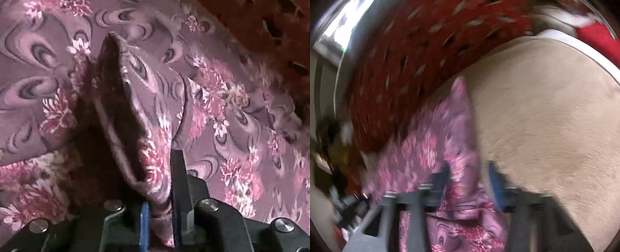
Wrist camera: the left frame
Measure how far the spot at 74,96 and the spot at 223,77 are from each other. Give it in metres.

Approximately 0.134 m.

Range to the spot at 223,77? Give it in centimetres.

Maybe 20.6 cm.

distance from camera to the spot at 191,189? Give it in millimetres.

About 99 mm from the camera.

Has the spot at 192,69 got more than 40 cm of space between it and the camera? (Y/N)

N.

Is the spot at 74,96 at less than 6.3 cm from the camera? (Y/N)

N.

